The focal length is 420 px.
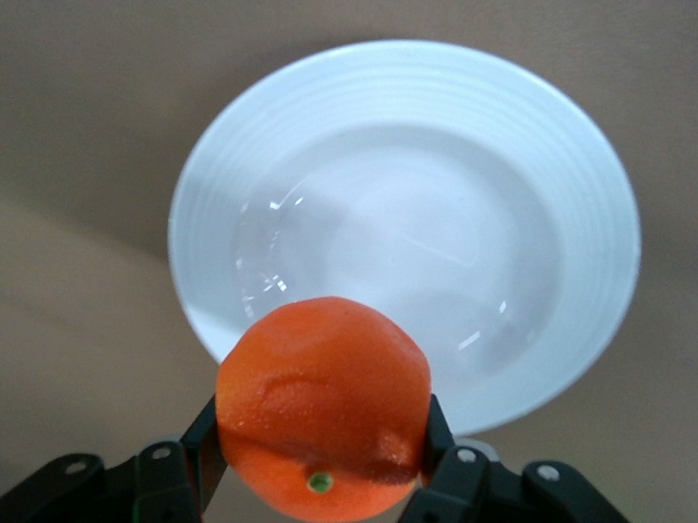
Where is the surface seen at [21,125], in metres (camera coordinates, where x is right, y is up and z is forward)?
(-0.170, 0.072, 0.215)

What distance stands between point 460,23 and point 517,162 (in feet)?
0.20

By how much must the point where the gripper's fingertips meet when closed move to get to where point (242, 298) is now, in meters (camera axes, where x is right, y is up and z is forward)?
(-0.049, 0.045, 0.066)

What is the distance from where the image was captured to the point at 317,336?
128 mm

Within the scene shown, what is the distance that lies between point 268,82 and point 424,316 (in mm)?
142

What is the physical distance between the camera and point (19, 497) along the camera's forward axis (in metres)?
0.09

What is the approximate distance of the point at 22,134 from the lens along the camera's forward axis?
0.22 m

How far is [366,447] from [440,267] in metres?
0.12

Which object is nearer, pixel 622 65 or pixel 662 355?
pixel 622 65

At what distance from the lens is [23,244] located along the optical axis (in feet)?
0.83

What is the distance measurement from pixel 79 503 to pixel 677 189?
9.93 inches

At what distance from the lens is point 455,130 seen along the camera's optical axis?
6.85 inches

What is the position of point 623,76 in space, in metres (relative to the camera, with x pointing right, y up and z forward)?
(0.113, 0.079, 0.175)

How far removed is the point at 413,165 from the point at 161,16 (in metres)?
0.13

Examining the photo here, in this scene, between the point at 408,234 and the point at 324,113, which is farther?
the point at 408,234

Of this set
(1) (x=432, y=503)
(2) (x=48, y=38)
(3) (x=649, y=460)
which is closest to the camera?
(1) (x=432, y=503)

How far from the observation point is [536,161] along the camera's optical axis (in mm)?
173

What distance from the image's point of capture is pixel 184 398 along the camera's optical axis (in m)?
0.30

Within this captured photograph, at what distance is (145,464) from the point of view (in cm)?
10.7

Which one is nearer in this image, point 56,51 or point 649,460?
point 56,51

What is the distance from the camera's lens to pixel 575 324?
0.21 meters

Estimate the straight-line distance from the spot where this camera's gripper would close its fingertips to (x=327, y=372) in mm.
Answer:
53

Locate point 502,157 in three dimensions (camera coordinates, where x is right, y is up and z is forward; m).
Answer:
(0.063, 0.046, 0.176)

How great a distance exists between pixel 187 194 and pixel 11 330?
0.20 m

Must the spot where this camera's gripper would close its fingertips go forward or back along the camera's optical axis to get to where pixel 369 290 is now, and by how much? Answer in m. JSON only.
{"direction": "forward", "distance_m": 0.067}

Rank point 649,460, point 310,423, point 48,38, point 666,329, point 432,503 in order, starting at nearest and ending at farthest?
point 432,503, point 310,423, point 48,38, point 666,329, point 649,460

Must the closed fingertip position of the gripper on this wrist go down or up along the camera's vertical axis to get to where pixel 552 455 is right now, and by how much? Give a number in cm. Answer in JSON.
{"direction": "down", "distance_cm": 6.7}
